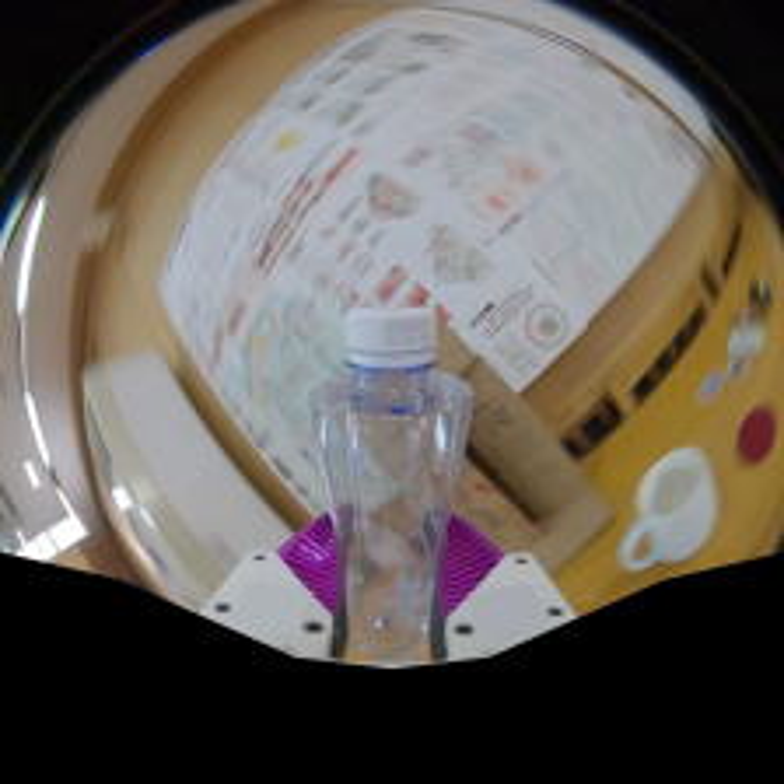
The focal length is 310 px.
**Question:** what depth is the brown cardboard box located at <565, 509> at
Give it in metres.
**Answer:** About 0.43 meters

